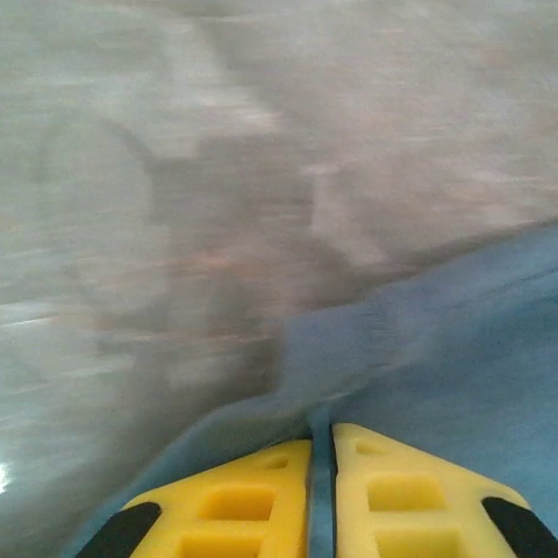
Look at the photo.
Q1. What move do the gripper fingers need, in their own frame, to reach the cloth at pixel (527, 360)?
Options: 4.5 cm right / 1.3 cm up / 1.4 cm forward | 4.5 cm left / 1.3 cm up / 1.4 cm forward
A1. 4.5 cm right / 1.3 cm up / 1.4 cm forward

